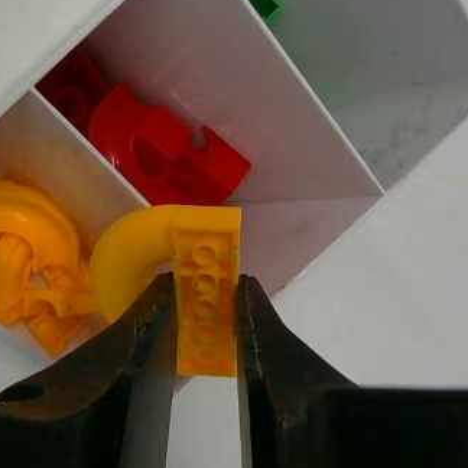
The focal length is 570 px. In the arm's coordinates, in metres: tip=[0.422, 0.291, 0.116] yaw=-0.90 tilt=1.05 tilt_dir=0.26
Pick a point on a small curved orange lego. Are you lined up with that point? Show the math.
Small curved orange lego: pixel (197, 239)
Going straight down, the gripper lands at: (93, 274)
Gap right in the picture ≈ -0.010 m, after correcting for the viewing angle (in raw pixels, the point is right of the landing spot)
Gap up in the picture ≈ 0.013 m
Picture right, in the arm's axes = (cos(yaw), sin(yaw)) = (cos(-0.90), sin(-0.90)) = (0.622, -0.783)
Picture up, in the arm's axes = (-sin(yaw), cos(yaw)) = (0.783, 0.622)
Move = gap right * picture right + gap up * picture up = -0.010 * (0.622, -0.783) + 0.013 * (0.783, 0.622) = (0.004, 0.016) m
Goal = tip + move = (0.422, 0.291) + (0.004, 0.016) = (0.426, 0.307) m
Distance to move = sqrt(0.004^2 + 0.016^2) = 0.016 m
Lined up (within 0.02 m)? 0.016 < 0.02, so yes
